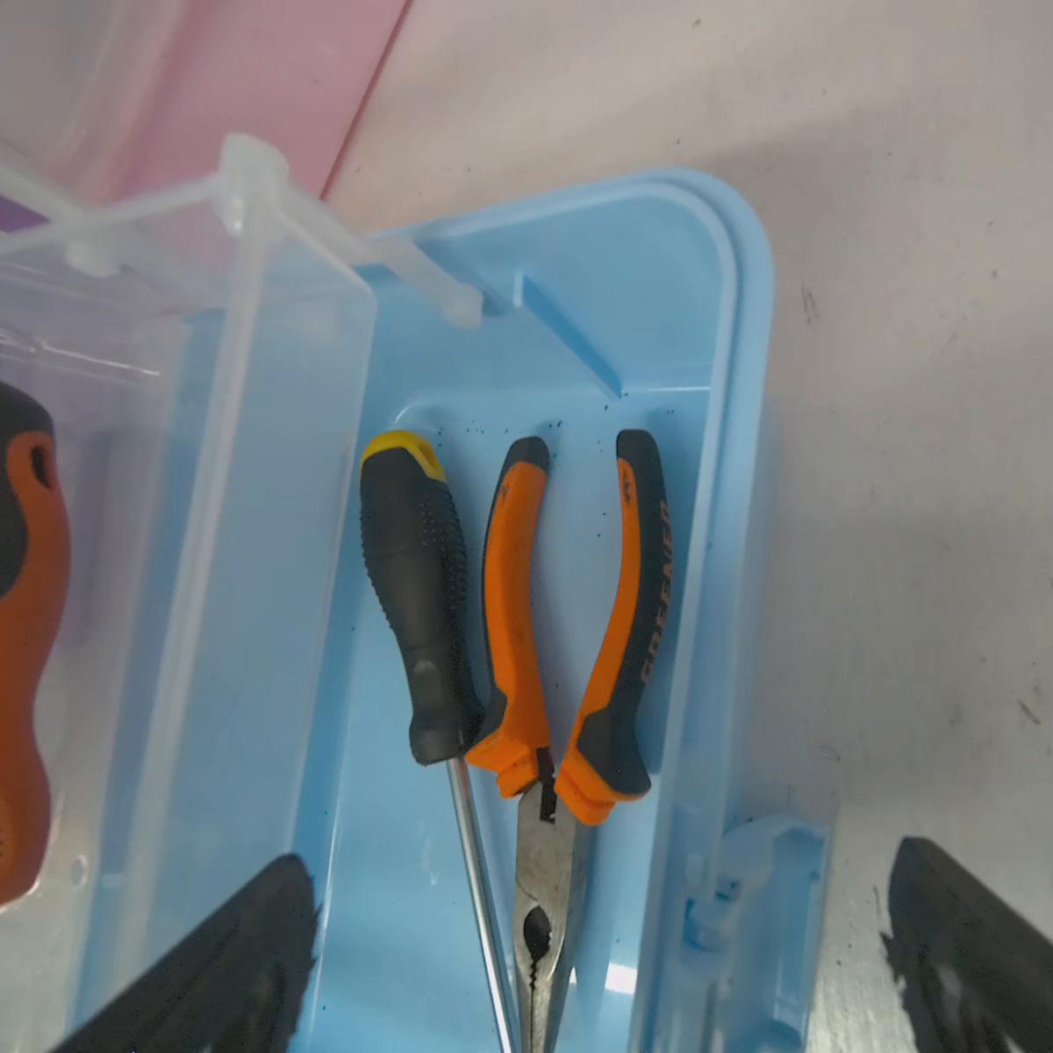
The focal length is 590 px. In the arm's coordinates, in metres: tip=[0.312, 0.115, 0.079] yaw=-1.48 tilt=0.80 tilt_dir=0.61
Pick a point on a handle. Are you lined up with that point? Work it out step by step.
Handle: at (411, 528)
Where the gripper would land if lowered vertically: (675, 797)
Offset right in the image ≈ -0.070 m
Offset up in the image ≈ 0.069 m
Image right, in the arm's axes = (cos(yaw), sin(yaw)) = (cos(-1.48), sin(-1.48)) = (0.091, -0.996)
Image up, in the arm's axes = (-sin(yaw), cos(yaw)) = (0.996, 0.091)
Move = offset right × image right + offset up × image up = -0.070 × (0.091, -0.996) + 0.069 × (0.996, 0.091) = (0.062, 0.076) m
New position = tip + move = (0.312, 0.115) + (0.062, 0.076) = (0.374, 0.191) m
Distance to move = √(0.062² + 0.076²) = 0.098 m
Lined up (within 0.02 m)? 0.098 ≥ 0.02, so no
